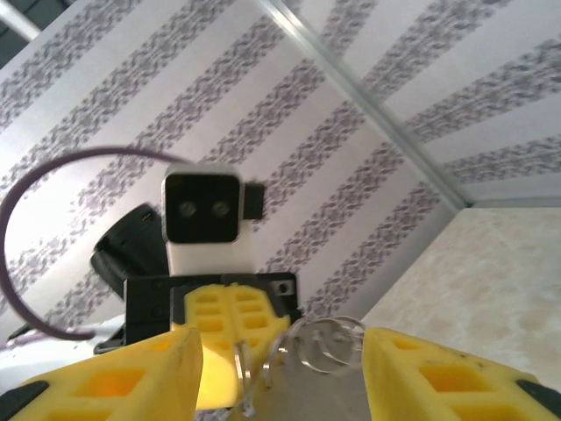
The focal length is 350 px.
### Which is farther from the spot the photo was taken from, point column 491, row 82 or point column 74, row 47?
point column 74, row 47

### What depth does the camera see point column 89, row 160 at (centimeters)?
approx. 75.1cm

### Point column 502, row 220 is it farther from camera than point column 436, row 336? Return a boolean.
true

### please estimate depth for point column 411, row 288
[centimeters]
approx. 70.5cm

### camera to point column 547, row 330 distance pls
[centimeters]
approx. 40.5cm

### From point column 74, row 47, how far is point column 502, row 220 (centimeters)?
approx. 94.2cm

